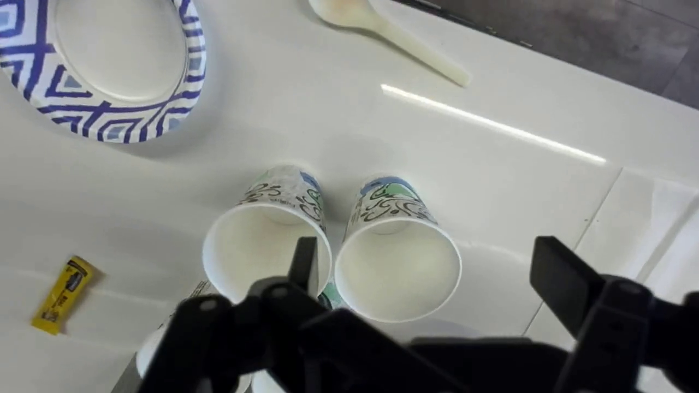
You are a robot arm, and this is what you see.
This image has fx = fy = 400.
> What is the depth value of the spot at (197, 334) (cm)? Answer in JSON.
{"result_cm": 9.6}
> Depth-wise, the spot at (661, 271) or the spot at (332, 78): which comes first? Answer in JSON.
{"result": "spot at (332, 78)"}
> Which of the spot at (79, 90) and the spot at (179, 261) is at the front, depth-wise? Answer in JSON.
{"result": "spot at (79, 90)"}
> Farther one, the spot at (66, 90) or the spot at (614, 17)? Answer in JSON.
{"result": "spot at (614, 17)"}
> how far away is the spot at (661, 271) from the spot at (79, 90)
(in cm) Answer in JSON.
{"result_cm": 56.2}
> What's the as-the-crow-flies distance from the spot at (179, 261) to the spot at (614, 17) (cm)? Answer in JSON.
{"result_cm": 128.5}
